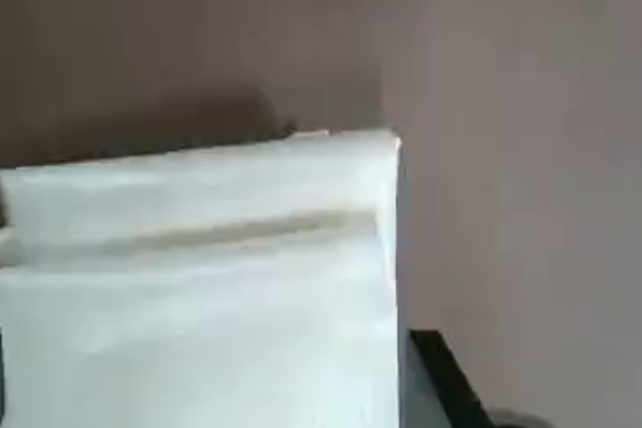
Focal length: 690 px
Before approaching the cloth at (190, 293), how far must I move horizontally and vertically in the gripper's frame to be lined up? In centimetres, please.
left: 1.6 centimetres, down: 3.6 centimetres
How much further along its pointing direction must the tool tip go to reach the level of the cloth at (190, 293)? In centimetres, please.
12.1 centimetres
